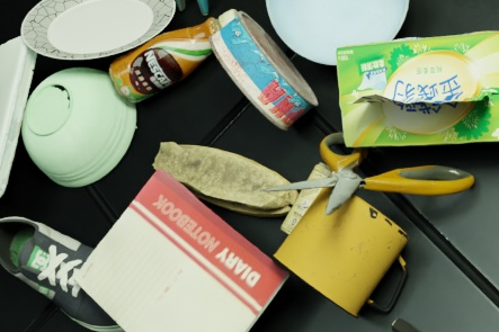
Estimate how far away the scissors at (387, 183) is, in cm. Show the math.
Edge pixels: (270, 189), (473, 177)
True span across the view ≈ 19.5 cm
Apparent span = √((473 − 270)² + (189 − 177)²) = 203 px
Focal length ≈ 1030 px
Distance from the camera = focal length × true span ÷ apparent span = 1030 × 19.5 ÷ 203 = 98.9 cm
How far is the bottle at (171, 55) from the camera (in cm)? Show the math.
Edge pixels: (113, 85), (220, 25)
True span across the view ≈ 14.4 cm
Apparent span = √((220 − 113)² + (85 − 25)²) = 123 px
Distance from the camera = focal length × true span ÷ apparent span = 1030 × 14.4 ÷ 123 = 120.6 cm
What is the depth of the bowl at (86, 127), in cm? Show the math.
Edge pixels: (77, 67), (77, 188)
True span across the view ≈ 14.5 cm
Apparent span = 188 − 67 = 121 px
Distance from the camera = focal length × true span ÷ apparent span = 1030 × 14.5 ÷ 121 = 123.4 cm
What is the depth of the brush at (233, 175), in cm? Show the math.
Edge pixels: (155, 155), (294, 201)
True span across the view ≈ 15.9 cm
Apparent span = √((294 − 155)² + (201 − 155)²) = 146 px
Distance from the camera = focal length × true span ÷ apparent span = 1030 × 15.9 ÷ 146 = 112.2 cm
